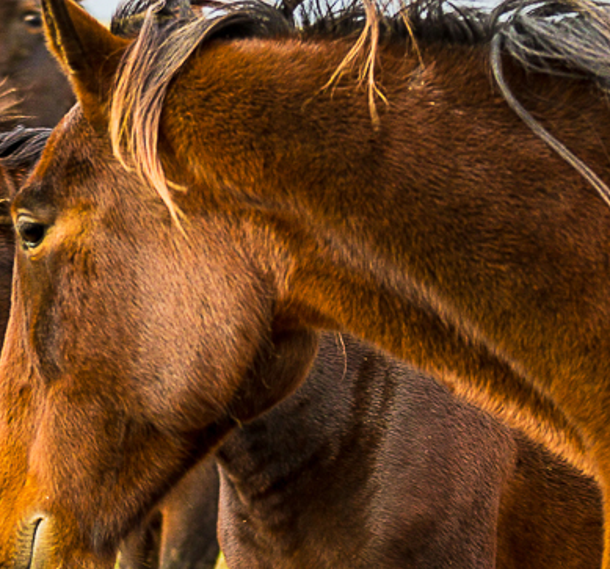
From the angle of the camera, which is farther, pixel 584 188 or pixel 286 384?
pixel 286 384

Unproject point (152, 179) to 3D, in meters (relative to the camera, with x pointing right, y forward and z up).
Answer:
(-0.27, 4.76, 0.19)

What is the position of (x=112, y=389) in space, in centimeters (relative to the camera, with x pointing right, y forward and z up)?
(-36, 494, -19)

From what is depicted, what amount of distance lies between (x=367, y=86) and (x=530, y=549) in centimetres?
347

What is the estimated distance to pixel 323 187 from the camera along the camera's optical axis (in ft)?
15.5

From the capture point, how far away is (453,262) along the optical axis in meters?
4.65

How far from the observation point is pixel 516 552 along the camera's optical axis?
25.9 feet

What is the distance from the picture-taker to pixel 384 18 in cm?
485

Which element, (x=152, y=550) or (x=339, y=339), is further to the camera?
(x=152, y=550)

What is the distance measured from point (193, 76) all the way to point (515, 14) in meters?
0.61

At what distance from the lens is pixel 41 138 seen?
792 centimetres

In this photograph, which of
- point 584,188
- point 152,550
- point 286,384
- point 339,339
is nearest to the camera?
point 584,188

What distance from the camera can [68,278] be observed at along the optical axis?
5034 millimetres

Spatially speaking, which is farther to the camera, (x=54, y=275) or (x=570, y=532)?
(x=570, y=532)

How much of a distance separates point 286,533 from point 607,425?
277 centimetres

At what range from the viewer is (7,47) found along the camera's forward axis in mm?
12762

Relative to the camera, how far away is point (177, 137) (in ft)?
16.0

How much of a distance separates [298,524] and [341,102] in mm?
2676

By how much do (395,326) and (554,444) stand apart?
36 centimetres

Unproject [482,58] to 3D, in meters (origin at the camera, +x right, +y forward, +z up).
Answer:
(0.31, 4.68, 0.40)

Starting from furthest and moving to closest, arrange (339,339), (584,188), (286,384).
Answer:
(339,339)
(286,384)
(584,188)

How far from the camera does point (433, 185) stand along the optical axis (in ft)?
15.1

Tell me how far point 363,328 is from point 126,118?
0.59 meters
